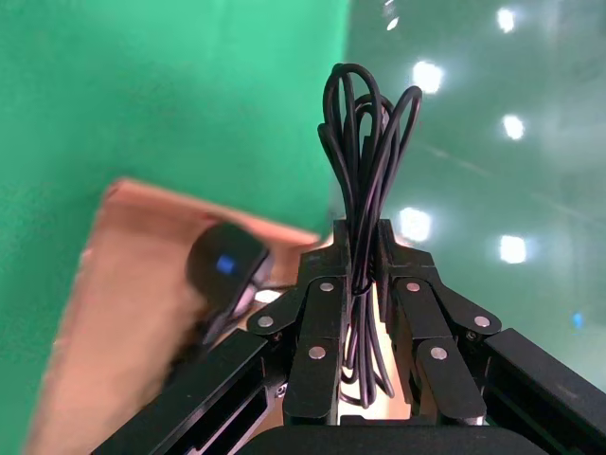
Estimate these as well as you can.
**Question:** distance camera the spot at pixel [461, 241]
(in inches)
**Answer:** 22.9

**Question:** Tell me whether the spot at pixel [263, 151] is closer to the camera than the spot at pixel [150, 282]. (yes/no)
**Answer:** no

**Question:** If you measured from the camera, would the spot at pixel [294, 199] or the spot at pixel [8, 81] be closer?
**Answer:** spot at pixel [8, 81]

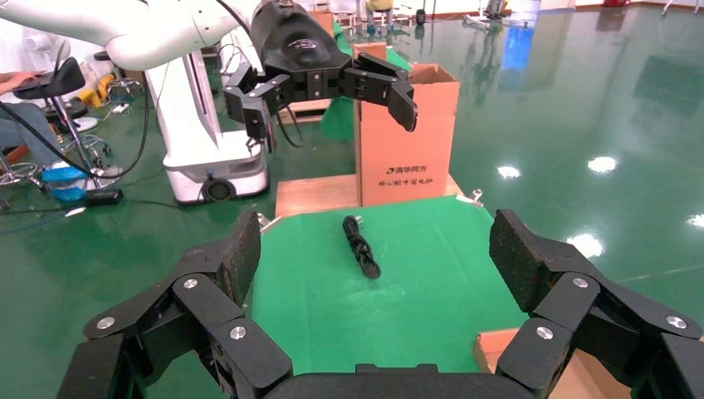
**Question:** distance camera the spot at pixel [590, 244]
(in inches)
**Answer:** 67.8

**Question:** If you measured from the camera, would the spot at pixel [561, 209] or the spot at pixel [266, 204] be closer?
**Answer:** spot at pixel [561, 209]

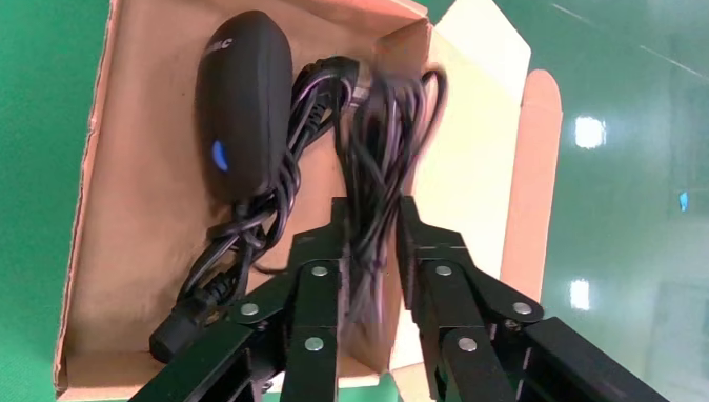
**Question:** distance camera the black mouse located at [245, 100]
(in inches)
**Answer:** 9.3

**Question:** If you measured from the camera, would the spot at pixel [459, 111] or the spot at pixel [187, 140] be closer?
**Answer:** spot at pixel [187, 140]

